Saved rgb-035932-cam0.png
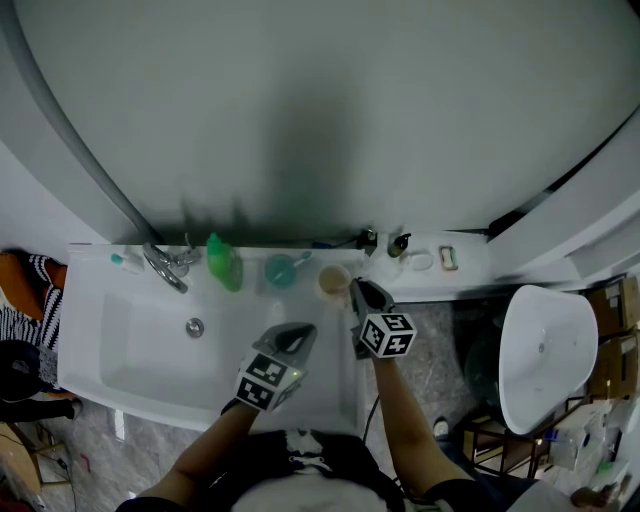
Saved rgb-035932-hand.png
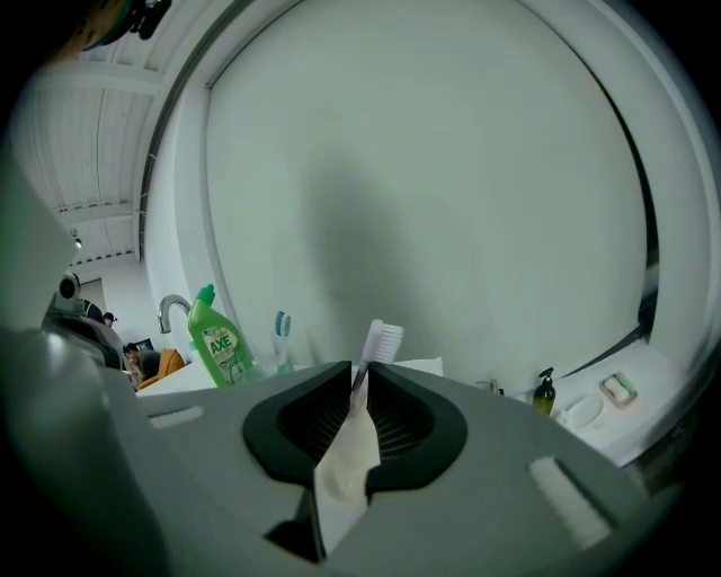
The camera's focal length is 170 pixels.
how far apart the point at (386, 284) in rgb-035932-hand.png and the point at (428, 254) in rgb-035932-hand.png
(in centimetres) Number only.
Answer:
11.3
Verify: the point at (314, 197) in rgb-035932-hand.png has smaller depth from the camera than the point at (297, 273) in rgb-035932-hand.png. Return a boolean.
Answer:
True
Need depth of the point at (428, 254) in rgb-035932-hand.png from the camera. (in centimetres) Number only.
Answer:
33.5
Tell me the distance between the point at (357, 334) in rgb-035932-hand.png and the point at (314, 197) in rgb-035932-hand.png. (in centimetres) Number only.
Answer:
36.8
